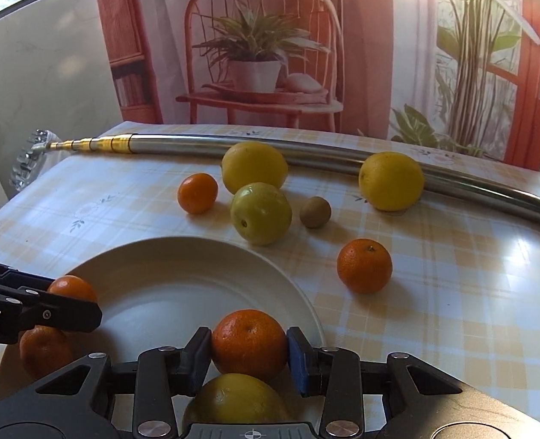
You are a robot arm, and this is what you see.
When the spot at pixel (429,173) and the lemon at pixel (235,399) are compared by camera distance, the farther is the spot at pixel (429,173).
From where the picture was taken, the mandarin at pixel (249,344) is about 12.2 cm away.
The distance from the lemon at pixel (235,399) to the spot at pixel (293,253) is 15.7 cm.
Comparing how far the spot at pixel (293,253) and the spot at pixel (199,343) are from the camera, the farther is the spot at pixel (293,253).
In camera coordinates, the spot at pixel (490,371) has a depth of 14.7 cm.
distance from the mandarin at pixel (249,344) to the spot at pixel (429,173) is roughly 26.4 cm
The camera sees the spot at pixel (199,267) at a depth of 21.7 cm.
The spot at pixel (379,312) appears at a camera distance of 19.5 cm.
